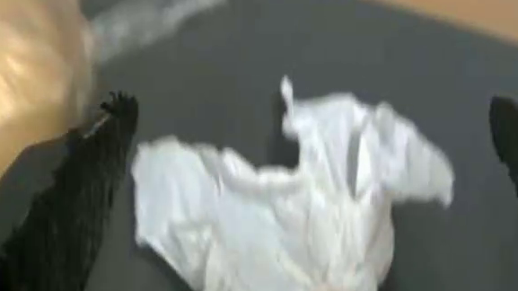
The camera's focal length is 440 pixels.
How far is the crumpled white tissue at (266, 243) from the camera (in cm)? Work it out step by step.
True size: about 8.8 cm
Edge pixels: (135, 236), (393, 250)
Size in pixels = sqrt((393 - 135)^2 + (250 - 236)^2) = 258 px
Depth = focal length * true size / size in pixels = 440 * 8.8 / 258 = 15.0 cm
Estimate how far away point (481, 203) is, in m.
0.187
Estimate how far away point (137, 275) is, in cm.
14.6
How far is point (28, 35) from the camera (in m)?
0.144
